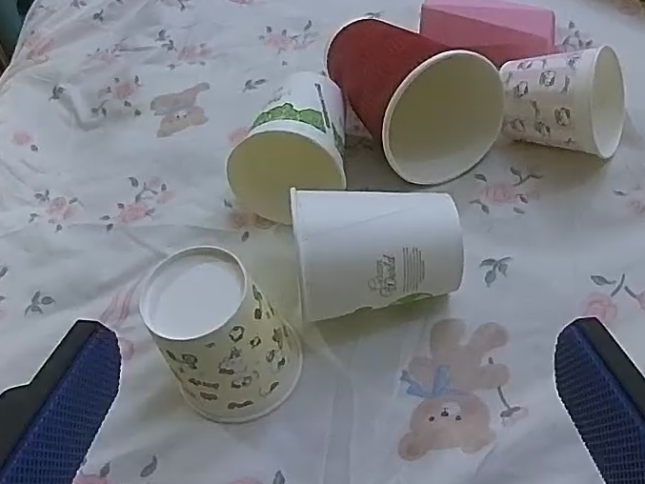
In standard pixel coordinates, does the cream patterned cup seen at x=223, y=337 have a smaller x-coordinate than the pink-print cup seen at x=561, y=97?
yes
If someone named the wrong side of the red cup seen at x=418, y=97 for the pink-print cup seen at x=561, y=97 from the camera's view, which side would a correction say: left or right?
right
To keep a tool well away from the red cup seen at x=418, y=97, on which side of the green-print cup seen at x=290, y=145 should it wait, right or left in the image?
left
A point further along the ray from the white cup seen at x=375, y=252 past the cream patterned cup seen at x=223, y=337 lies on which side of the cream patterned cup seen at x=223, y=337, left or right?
left
